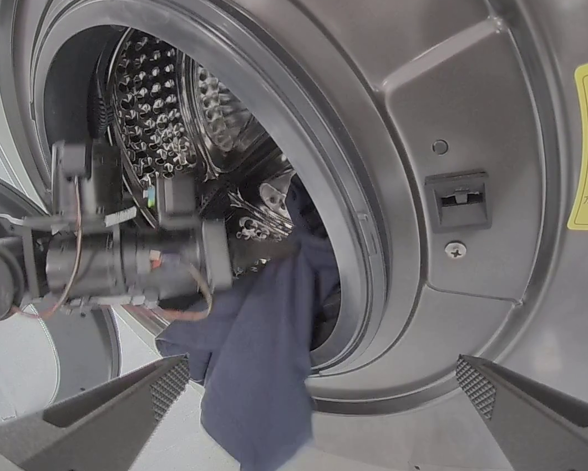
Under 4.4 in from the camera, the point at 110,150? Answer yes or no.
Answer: No
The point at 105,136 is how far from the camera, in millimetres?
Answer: ~270 mm
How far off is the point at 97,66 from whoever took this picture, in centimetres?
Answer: ~19.7 cm
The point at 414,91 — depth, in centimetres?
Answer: ~7.7 cm
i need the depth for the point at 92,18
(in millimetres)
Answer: ~105 mm
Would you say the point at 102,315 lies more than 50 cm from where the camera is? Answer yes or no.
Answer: No
